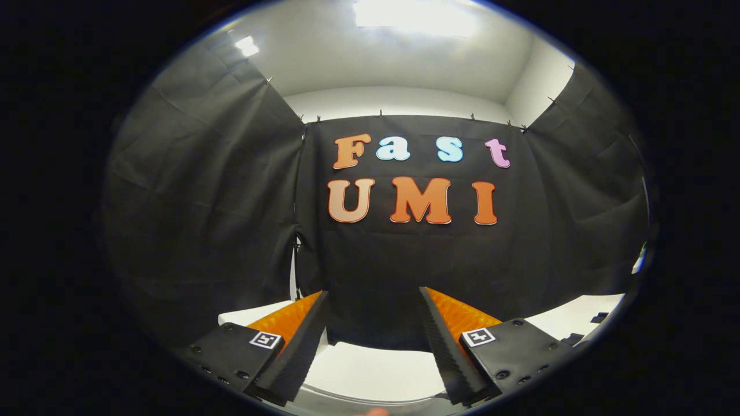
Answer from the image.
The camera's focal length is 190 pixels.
Query: Find the depth of the point at (420, 135).
Result: 1.31 meters
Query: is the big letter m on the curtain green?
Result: no, the m is orange
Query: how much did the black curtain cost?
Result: can't tell from the photo
Query: What is the distance between the camera and the black cloth wall at (404, 260)?
Result: 1.17 meters
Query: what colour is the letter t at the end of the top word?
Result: the letter t is pink.
